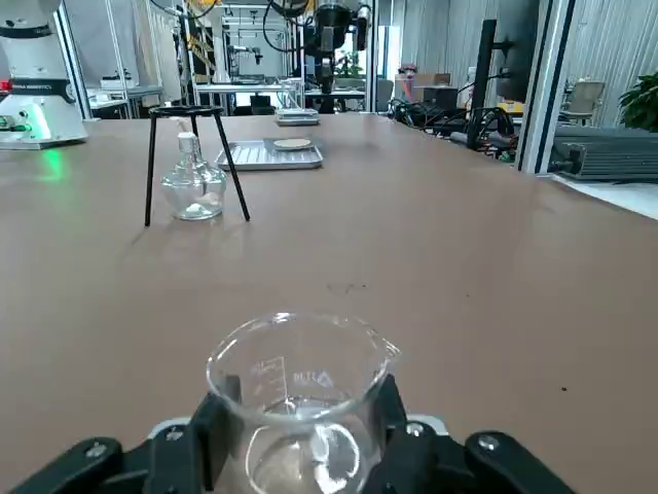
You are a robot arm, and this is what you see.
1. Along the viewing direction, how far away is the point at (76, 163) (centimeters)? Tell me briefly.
Roughly 78.3 cm.
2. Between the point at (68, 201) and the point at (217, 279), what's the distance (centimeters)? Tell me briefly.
35.1 cm
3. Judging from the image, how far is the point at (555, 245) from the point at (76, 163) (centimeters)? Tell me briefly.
Somewhere around 84.2 cm.
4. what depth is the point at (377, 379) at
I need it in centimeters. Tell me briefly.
13.6 cm, roughly.
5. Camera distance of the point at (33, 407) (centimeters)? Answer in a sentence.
The point at (33, 407) sits about 20.7 cm away.
